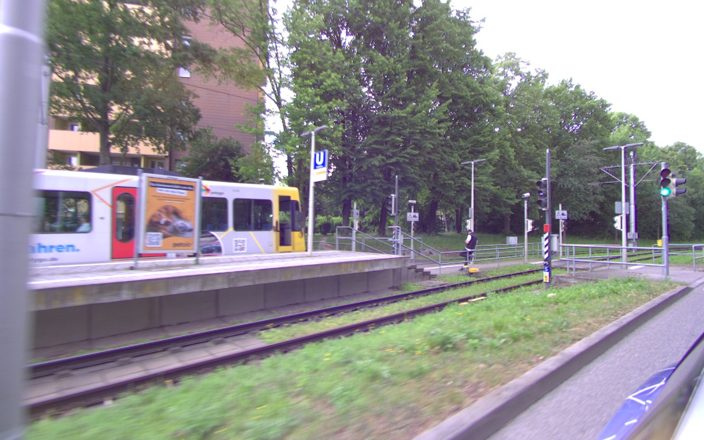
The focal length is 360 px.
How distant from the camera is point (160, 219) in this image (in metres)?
8.91

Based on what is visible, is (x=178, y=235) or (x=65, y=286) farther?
(x=178, y=235)

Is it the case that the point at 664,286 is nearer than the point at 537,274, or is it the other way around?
the point at 664,286

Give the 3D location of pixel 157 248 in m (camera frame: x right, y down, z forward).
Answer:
(-4.74, 0.67, 8.83)

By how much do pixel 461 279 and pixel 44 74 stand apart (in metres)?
12.7

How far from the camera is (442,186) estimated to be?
2711 cm

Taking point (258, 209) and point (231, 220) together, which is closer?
point (231, 220)

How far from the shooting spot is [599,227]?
45.6m

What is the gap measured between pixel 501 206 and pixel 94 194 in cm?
2920

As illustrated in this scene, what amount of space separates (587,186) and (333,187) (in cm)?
2518

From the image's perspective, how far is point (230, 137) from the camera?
29126mm

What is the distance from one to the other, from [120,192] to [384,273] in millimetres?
8386

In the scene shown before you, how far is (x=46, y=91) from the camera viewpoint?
8.62 feet

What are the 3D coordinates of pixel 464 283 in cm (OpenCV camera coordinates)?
(385, 209, 1252)

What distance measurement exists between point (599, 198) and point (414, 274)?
123ft

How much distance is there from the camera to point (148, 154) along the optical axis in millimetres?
31993

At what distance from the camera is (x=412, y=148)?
2406 centimetres

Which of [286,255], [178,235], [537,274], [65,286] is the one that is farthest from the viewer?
[537,274]

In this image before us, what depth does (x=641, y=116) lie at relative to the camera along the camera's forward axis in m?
56.9

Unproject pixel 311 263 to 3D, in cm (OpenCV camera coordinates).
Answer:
(-104, 107, 921)

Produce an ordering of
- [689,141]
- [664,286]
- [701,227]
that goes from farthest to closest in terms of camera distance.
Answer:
[689,141] → [701,227] → [664,286]

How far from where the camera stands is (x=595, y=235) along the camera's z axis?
45.4 m

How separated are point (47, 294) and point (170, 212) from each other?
3590 mm
